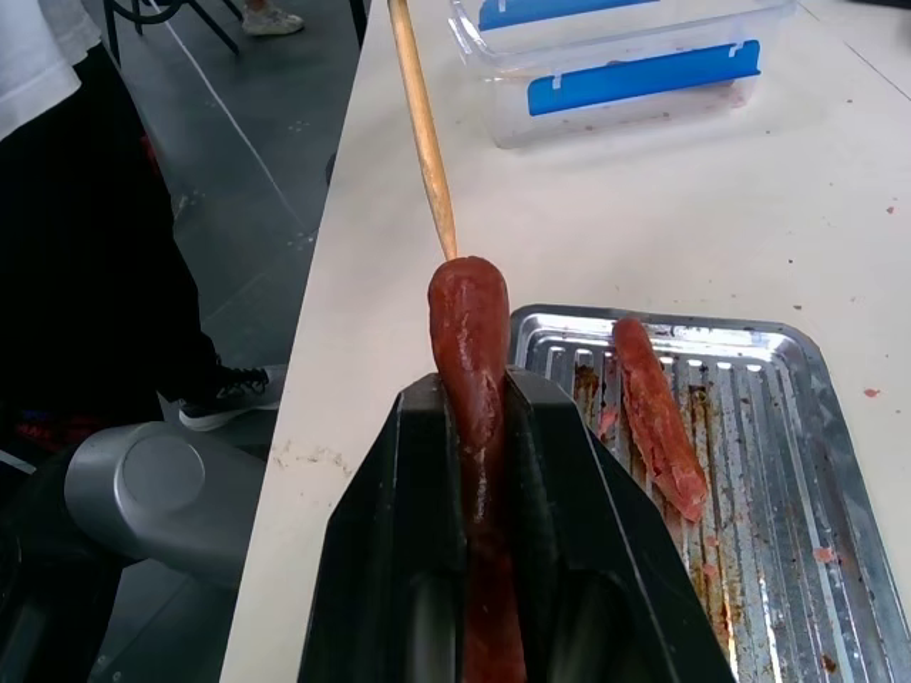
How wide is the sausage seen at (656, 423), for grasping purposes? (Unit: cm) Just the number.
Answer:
1.9
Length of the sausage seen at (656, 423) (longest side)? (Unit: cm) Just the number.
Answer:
9.0
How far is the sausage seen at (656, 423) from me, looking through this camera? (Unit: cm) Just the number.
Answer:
22.3
